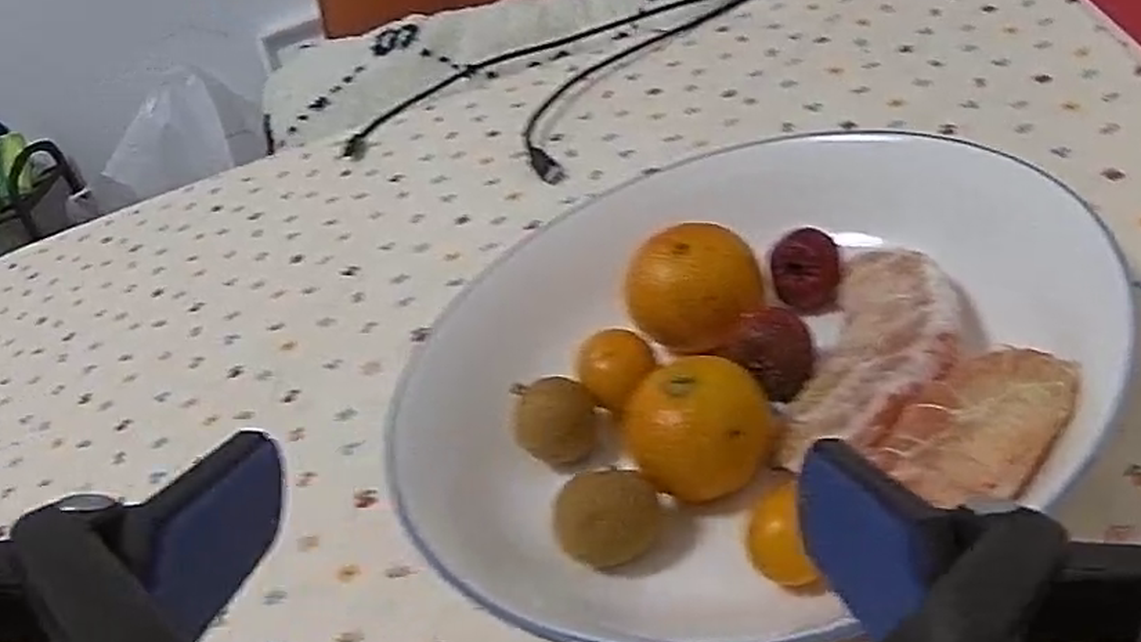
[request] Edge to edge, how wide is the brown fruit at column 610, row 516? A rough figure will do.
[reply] 3 cm
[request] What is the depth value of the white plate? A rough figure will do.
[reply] 27 cm
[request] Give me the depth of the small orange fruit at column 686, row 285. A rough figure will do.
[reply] 31 cm
